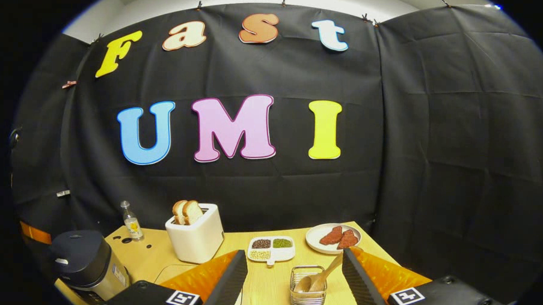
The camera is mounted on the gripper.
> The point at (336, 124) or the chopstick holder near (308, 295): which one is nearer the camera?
chopstick holder near (308, 295)
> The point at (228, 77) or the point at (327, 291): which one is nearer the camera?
point at (327, 291)
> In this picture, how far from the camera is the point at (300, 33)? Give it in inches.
33.9
